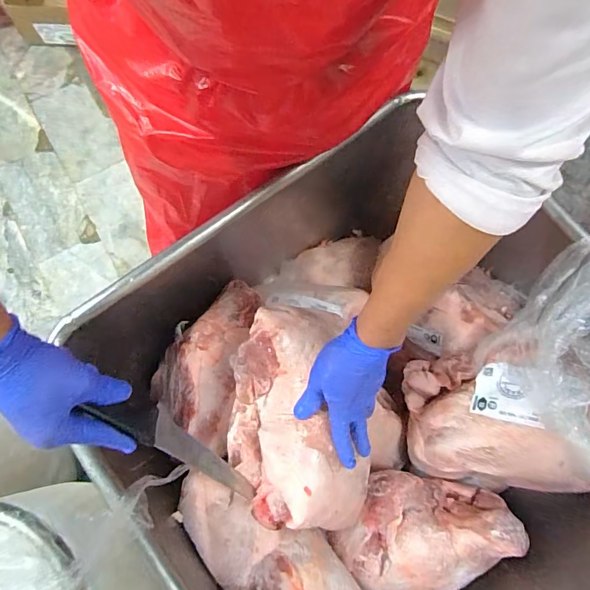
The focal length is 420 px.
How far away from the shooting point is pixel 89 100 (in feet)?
4.986

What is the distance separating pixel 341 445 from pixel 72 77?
5.481 feet

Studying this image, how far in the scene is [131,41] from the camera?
1.355 feet

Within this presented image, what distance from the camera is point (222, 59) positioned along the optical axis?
0.333m

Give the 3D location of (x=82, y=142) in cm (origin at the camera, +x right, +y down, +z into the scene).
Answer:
(-76.5, -55.0, 149.4)

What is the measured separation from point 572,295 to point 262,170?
0.444 m

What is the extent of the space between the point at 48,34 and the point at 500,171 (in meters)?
1.803

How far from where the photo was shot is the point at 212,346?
2.065 feet

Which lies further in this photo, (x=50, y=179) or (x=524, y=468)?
(x=50, y=179)

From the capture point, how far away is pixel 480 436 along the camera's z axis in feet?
1.956

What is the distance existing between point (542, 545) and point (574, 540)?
52 mm

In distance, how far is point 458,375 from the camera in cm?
66.2

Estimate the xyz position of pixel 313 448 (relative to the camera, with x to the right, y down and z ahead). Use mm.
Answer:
(22, 185, 501)

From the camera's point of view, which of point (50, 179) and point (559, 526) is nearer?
point (559, 526)

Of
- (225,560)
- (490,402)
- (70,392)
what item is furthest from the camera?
(490,402)

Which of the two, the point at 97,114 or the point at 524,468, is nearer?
the point at 524,468

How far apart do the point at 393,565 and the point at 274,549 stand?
177 millimetres

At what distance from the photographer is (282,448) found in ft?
1.669

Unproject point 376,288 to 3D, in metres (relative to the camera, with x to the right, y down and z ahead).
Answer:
(0.080, -0.006, 0.409)

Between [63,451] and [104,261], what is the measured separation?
1.930ft

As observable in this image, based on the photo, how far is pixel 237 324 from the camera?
2.163 ft

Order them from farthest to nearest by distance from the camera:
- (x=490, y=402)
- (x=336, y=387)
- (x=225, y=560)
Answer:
(x=490, y=402), (x=225, y=560), (x=336, y=387)

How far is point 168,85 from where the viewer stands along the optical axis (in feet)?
1.406
